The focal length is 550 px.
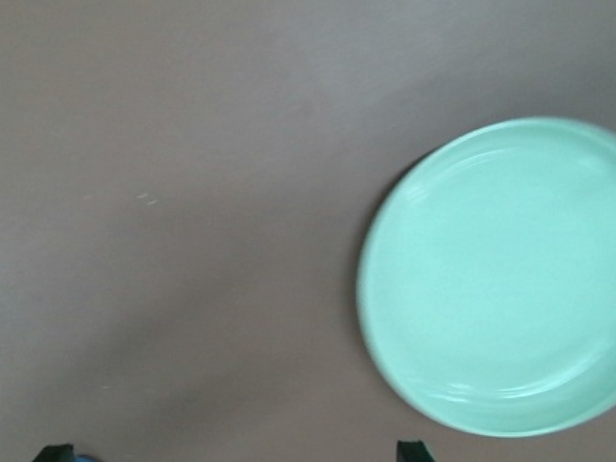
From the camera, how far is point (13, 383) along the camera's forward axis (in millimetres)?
356

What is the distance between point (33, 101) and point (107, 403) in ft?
0.665

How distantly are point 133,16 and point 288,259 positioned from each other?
177 millimetres

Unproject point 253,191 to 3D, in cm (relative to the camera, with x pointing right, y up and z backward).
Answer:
(-3.5, 2.5, -34.8)

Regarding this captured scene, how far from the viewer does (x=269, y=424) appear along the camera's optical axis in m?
0.371

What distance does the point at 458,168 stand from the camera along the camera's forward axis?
1.139 ft

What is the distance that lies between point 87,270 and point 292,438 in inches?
7.03

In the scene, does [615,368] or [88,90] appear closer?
[88,90]

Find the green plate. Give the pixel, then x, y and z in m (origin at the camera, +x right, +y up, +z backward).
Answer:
[524,279], at (0.139, -0.032, -0.364)

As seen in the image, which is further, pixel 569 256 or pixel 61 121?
pixel 569 256

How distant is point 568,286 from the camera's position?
366 millimetres

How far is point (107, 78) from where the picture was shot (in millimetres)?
333

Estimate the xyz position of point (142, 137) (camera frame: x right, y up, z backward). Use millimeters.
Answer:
(-103, 58, -340)

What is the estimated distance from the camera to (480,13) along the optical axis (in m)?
0.343

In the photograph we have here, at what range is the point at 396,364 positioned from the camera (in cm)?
34.8

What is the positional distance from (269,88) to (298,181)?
0.194 ft

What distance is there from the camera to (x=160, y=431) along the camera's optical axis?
36.7cm

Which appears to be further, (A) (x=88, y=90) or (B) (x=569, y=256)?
(B) (x=569, y=256)
